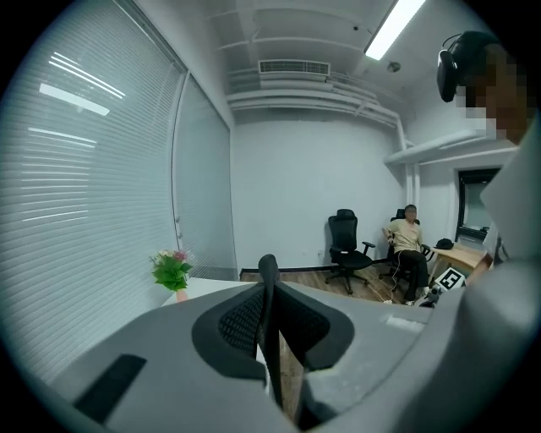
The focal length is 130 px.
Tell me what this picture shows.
A wide fisheye view from above a gripper shows a white-walled room with flowers in a vase, black office chairs, a seated person in the background and another person close by on the right wearing a headset.
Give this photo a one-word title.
Office
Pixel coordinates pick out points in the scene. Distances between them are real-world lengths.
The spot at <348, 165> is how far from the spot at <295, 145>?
1.02 m
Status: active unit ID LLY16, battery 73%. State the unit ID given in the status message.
The unit ID is LLY16.
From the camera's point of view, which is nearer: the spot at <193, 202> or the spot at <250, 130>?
The spot at <193, 202>
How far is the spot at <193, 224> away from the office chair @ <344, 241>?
2.10 m
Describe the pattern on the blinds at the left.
The blinds have a pattern of thin horizontal slats.
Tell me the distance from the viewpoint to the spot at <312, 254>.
2.19 m
